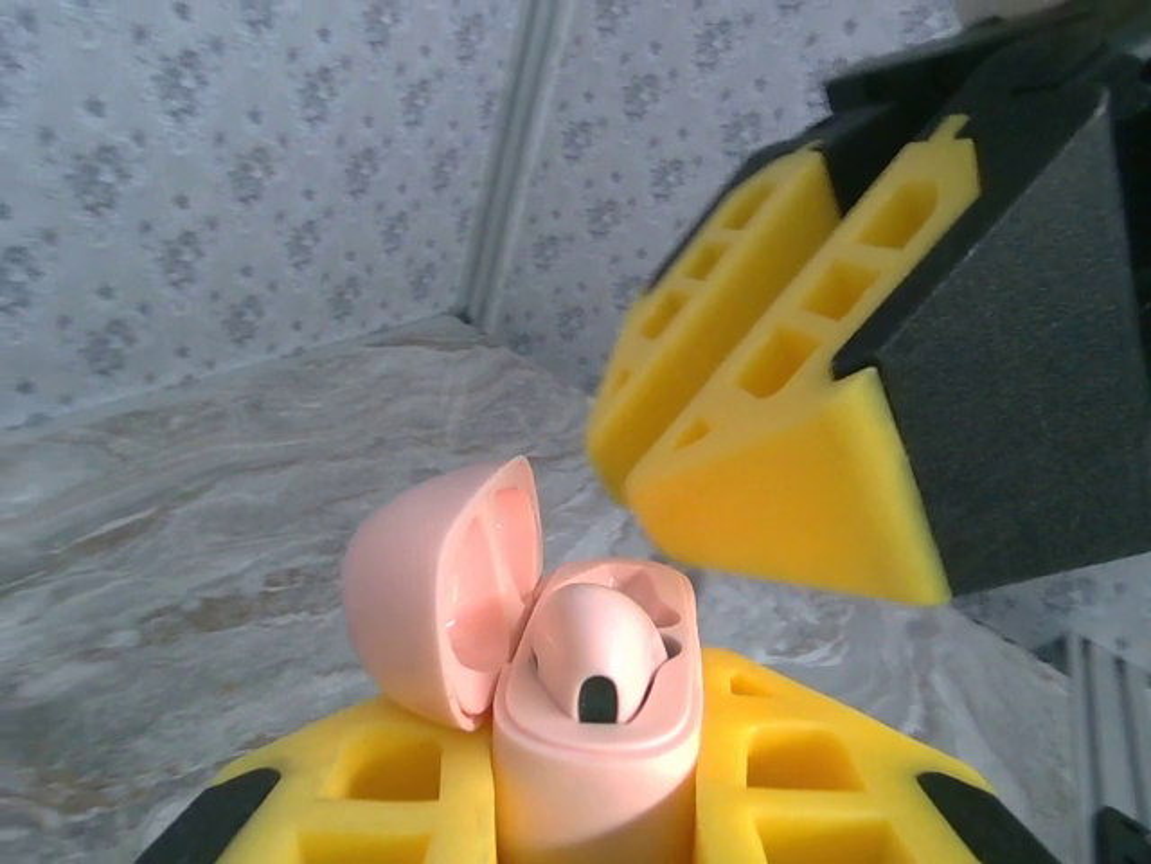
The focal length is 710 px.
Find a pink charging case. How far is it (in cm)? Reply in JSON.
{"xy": [418, 625], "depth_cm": 6.1}
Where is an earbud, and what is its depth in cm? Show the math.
Location: (594, 639)
Edges: (543, 600), (642, 700)
Size in pixels = sqrt((642 - 543)^2 + (700 - 600)^2) = 141 px
Physical size ≈ 1.4 cm
Distance = focal length * physical size / size in pixels = 710 * 1.4 / 141 = 7.0 cm
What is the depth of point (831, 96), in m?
0.13
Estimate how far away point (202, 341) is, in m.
0.60
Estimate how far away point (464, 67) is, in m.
0.71
